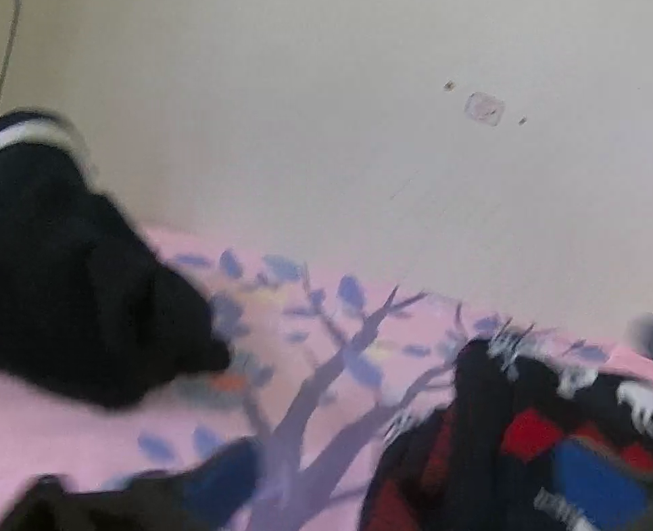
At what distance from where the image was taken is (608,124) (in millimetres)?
422

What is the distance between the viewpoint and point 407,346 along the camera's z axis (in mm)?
428

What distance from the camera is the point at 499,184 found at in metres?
0.462

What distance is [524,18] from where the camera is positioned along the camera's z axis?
15.80 inches

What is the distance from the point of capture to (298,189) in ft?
1.610

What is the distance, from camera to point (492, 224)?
1.570 ft

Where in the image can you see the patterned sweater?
(539,455)

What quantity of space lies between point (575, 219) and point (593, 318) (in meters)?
0.123

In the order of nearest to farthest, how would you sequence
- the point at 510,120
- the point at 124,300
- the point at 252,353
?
the point at 124,300 → the point at 252,353 → the point at 510,120

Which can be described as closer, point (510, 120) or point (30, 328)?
point (30, 328)

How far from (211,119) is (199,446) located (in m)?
0.324

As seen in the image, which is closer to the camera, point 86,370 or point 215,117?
point 86,370

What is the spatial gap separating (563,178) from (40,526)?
0.493 meters

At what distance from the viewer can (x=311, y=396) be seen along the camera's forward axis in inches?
13.04

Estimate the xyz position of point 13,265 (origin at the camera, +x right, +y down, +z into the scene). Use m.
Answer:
(-0.185, -0.006, 0.249)

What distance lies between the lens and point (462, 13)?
0.409 m

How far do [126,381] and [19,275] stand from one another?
3.53 inches

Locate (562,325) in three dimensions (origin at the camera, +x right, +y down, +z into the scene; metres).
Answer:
(0.262, 0.064, 0.507)
